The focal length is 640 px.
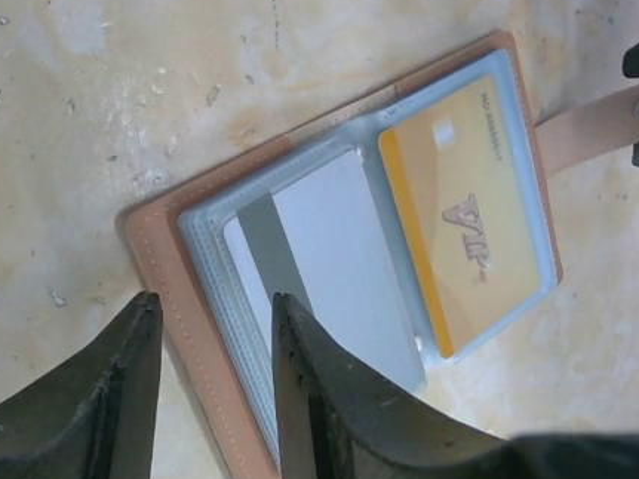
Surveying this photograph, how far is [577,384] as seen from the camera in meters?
0.30

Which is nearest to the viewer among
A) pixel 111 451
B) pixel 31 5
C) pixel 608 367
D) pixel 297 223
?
pixel 111 451

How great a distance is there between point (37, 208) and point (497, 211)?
15.7cm

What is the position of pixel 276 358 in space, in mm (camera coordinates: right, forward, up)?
(-9, 133, -24)

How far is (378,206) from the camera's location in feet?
0.67

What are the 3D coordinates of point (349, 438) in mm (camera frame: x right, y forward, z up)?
(3, 72, -22)

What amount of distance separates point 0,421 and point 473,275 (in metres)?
0.19

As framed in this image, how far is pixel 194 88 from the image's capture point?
0.18 m

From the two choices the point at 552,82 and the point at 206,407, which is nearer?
the point at 206,407

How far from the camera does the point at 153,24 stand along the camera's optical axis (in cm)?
16.7

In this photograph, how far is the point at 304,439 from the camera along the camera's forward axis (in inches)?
3.46

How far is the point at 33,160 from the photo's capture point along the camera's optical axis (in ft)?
0.50

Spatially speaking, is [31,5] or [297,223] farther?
[297,223]

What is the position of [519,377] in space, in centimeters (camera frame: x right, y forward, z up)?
(8.0, 27.9, -5.6)

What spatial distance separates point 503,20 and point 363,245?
107 millimetres

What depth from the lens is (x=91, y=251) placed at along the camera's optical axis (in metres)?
0.17

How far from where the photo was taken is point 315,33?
0.20 metres

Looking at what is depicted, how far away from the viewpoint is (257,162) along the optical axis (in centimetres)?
19.0

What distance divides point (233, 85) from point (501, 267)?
0.395 feet

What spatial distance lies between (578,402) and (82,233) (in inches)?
9.38

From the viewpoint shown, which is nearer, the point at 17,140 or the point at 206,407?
the point at 17,140

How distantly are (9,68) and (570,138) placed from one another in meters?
0.21

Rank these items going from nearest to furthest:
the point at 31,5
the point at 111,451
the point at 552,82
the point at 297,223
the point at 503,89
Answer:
the point at 111,451 < the point at 31,5 < the point at 297,223 < the point at 503,89 < the point at 552,82
